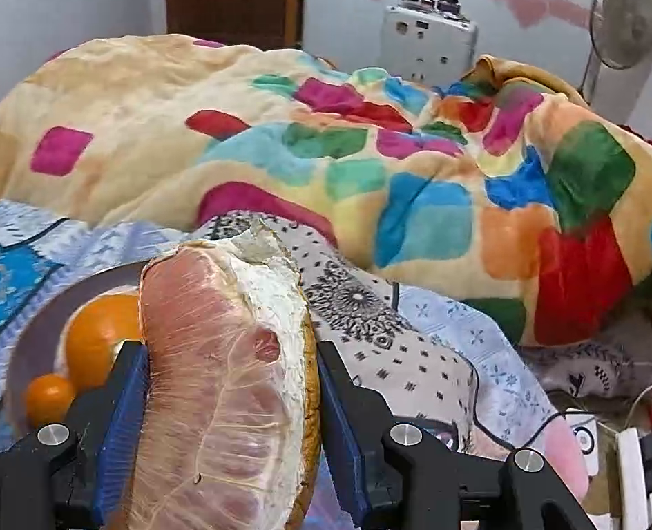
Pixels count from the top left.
Prompt: How far is the spot at pixel (251, 193) from where the picture was taken?
Response: Along the camera's viewing axis, the spot at pixel (251, 193) is 42.7 cm out.

Prompt: Is the pomelo wedge at (224, 428) less than 20 cm out from the lens? True or false?
Response: True

Prompt: Which is the more distant of the spot at pixel (276, 25) and the spot at pixel (9, 234)?
Response: Of the pair the spot at pixel (276, 25) and the spot at pixel (9, 234), the one farther out is the spot at pixel (276, 25).

Prompt: Not the pixel distance, the real one: how far is the pomelo wedge at (224, 428) from the spot at pixel (251, 193)?
Response: The spot at pixel (251, 193) lies at a distance from the pomelo wedge at (224, 428) of about 35.7 cm.

